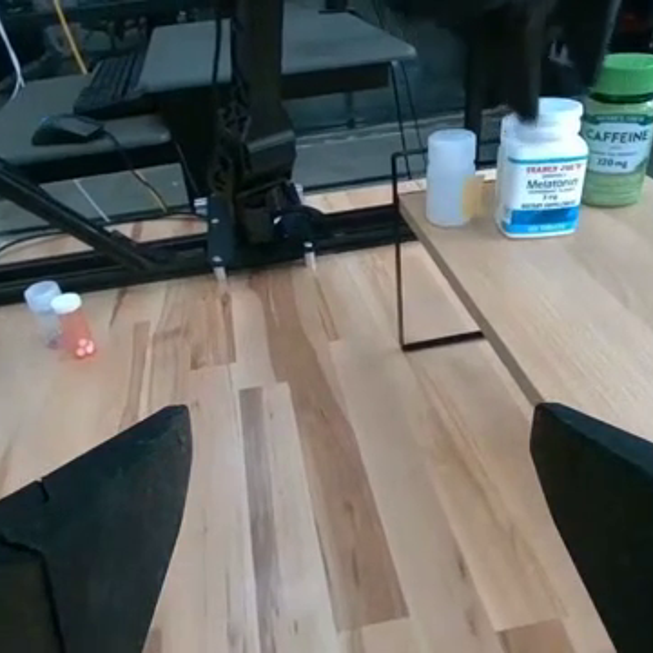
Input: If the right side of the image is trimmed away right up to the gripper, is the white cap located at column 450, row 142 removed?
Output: yes
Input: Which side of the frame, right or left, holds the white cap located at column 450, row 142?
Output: right
